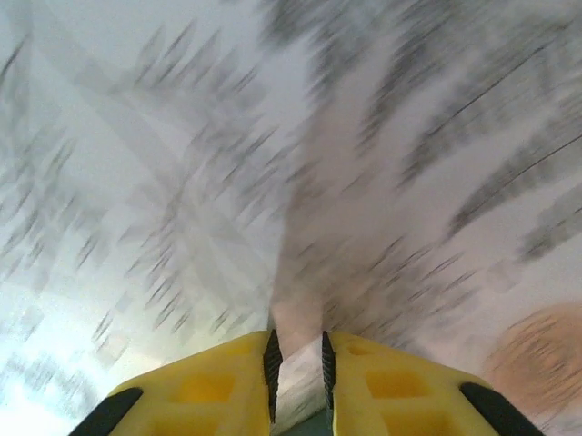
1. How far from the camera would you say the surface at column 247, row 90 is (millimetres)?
Its depth is about 70 millimetres.
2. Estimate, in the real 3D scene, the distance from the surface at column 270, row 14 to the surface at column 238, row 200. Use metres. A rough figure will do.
That's roughly 0.04 metres.
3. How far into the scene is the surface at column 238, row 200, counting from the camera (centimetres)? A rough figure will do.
It's 8 centimetres away.
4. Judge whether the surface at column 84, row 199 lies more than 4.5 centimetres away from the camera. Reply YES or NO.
YES
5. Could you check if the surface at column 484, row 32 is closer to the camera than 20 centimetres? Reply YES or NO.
YES
